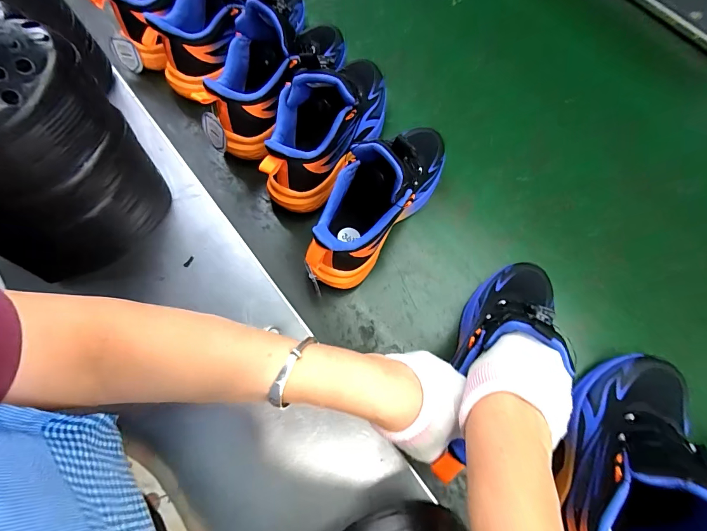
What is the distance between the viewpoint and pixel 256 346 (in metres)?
0.25

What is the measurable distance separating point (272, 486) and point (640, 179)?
594 millimetres

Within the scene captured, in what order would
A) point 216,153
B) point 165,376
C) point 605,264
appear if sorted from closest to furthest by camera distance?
point 165,376 → point 605,264 → point 216,153

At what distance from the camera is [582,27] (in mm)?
625

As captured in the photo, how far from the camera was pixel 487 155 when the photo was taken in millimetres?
500

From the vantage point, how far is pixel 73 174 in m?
0.32

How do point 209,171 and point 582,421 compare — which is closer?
point 582,421

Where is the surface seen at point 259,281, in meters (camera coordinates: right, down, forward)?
(-0.107, 0.018, 0.413)

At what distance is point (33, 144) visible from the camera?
0.28m

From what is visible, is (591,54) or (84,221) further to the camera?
(591,54)

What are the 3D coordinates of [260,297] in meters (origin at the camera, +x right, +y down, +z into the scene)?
(-0.104, 0.036, 0.405)

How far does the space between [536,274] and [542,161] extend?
0.605 feet

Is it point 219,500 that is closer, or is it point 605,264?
point 219,500

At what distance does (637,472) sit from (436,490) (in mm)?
175

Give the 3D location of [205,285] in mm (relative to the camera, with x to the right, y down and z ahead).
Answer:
(-167, 23, 408)

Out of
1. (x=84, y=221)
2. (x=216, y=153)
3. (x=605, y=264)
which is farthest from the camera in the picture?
(x=216, y=153)

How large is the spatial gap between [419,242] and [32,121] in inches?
15.26

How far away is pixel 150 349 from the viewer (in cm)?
24.0

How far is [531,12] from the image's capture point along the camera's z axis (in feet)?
1.99

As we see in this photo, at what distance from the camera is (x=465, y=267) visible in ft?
1.49

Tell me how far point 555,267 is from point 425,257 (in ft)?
0.53

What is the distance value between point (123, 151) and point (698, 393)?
0.66 meters

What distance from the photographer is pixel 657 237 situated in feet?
1.48
